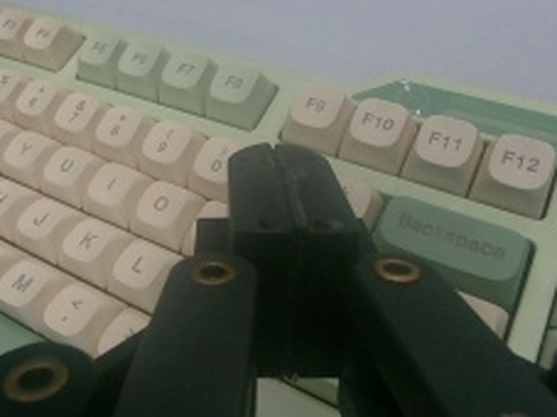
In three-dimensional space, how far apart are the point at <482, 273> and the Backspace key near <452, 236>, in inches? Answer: 0.4 in
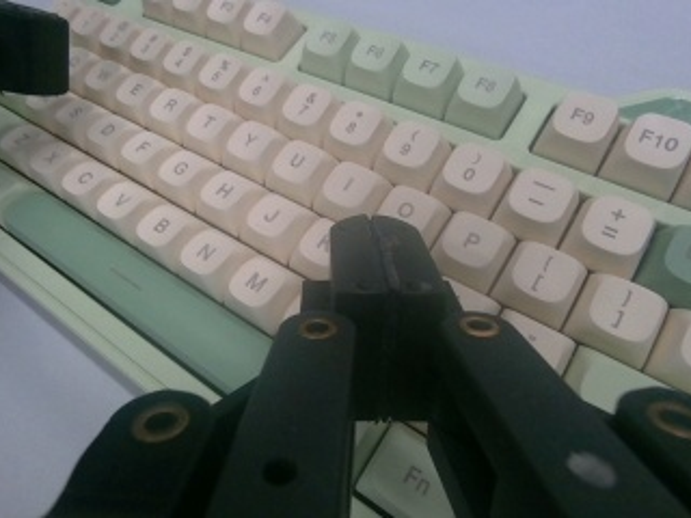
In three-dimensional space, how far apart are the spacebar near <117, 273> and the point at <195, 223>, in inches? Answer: 1.0 in
